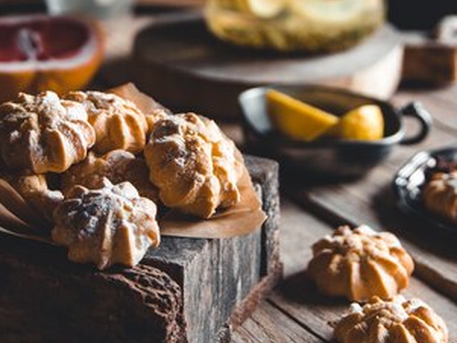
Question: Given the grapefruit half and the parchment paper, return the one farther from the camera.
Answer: The grapefruit half sits farther back.

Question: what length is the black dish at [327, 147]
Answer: close to 0.12 metres

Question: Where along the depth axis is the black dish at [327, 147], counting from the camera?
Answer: Around 1.23 metres.

